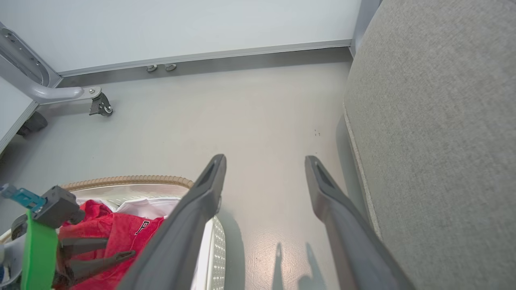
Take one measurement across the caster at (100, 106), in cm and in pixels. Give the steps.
Real span: about 6.3 cm
Endpoints: (100, 114), (102, 93)
Apparent span = sqrt((102 - 100)^2 + (114 - 93)^2) = 21 px
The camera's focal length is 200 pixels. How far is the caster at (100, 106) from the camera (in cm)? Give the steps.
Depth = focal length * real span / apparent span = 200 * 6.3 / 21 = 60.0 cm
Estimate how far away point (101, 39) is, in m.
0.536
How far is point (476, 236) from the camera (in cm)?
11.3
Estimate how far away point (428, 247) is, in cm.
15.0
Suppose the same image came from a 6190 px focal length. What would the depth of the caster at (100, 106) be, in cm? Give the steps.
Depth = focal length * real span / apparent span = 6190 * 6.3 / 21 = 1857.0 cm
